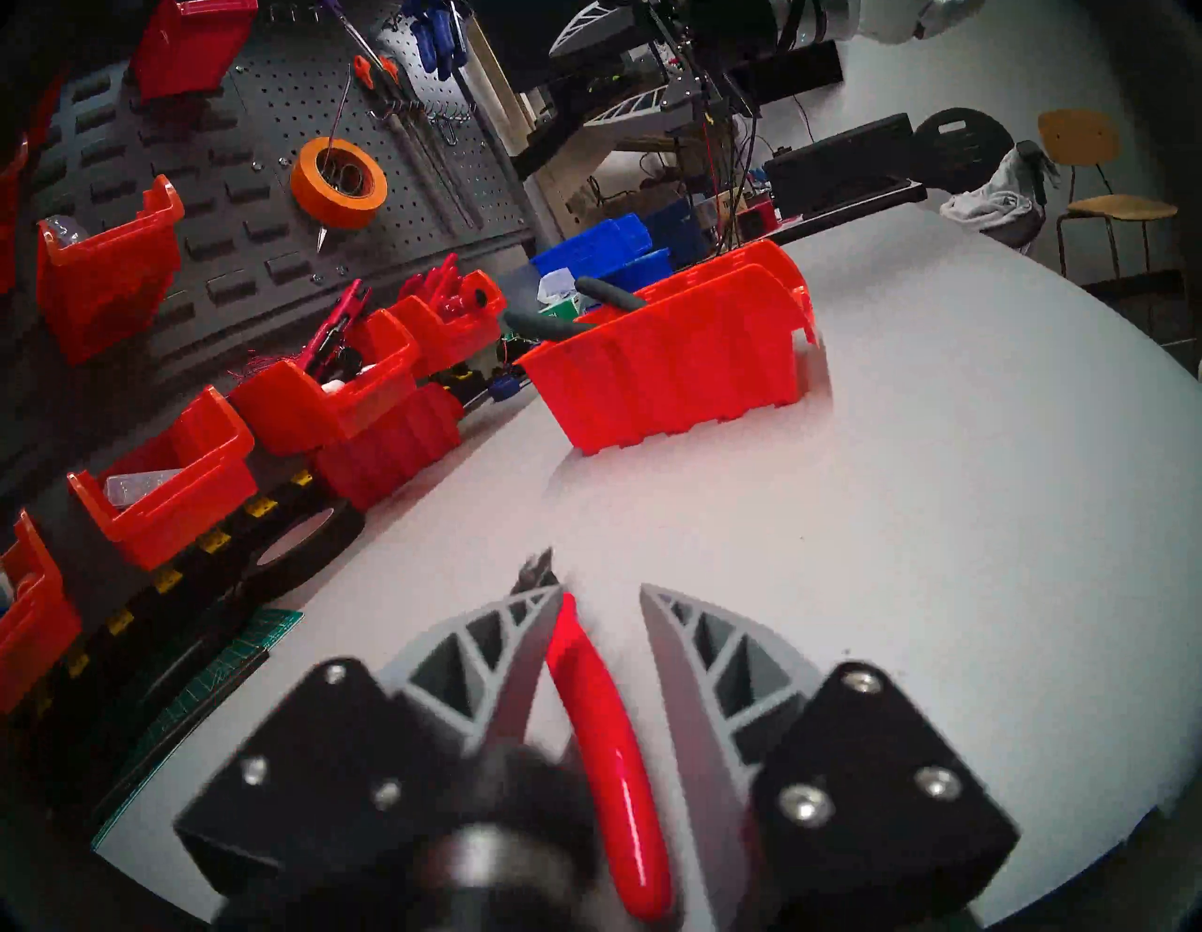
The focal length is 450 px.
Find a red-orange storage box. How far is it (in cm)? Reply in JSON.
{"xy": [664, 385], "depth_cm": 24.9}
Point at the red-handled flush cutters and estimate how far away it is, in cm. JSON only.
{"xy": [606, 715], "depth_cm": 10.7}
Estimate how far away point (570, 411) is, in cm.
27.7
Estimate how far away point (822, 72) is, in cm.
166.6
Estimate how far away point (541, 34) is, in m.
0.555
